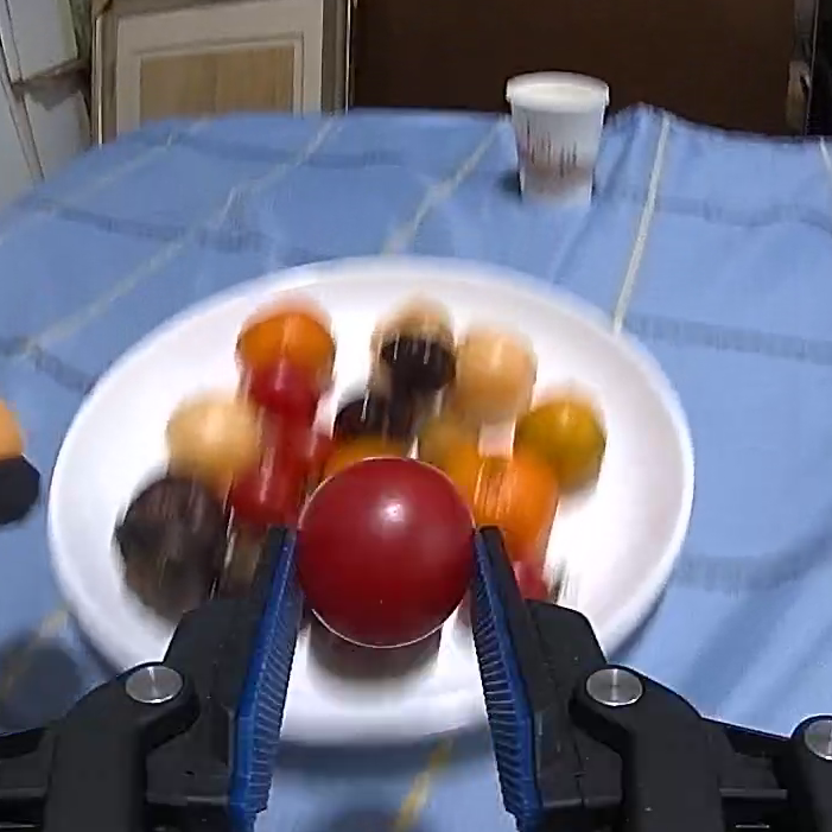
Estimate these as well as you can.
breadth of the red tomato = 2.9 cm
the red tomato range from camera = 11.2 cm
